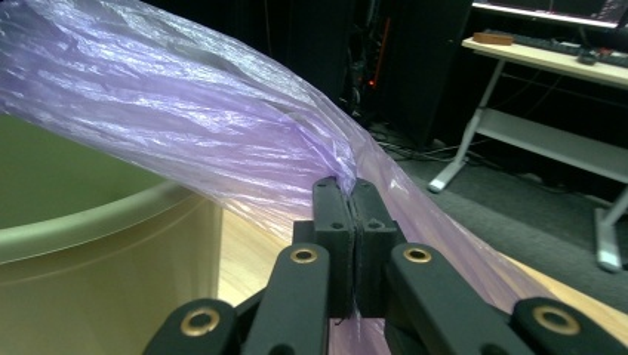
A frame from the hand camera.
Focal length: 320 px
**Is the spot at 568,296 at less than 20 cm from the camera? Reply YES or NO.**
NO

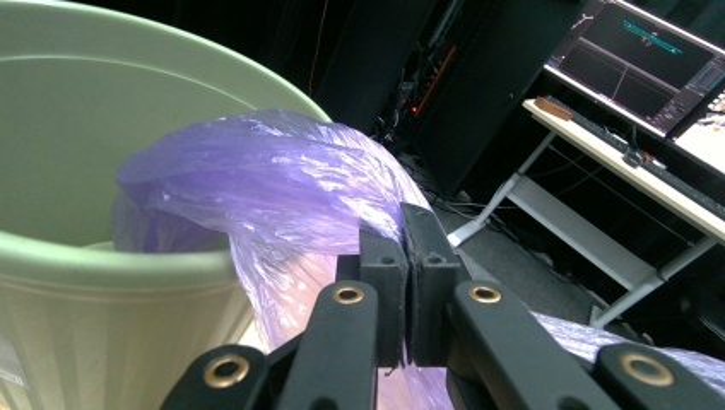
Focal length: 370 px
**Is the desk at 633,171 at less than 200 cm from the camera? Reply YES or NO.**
YES

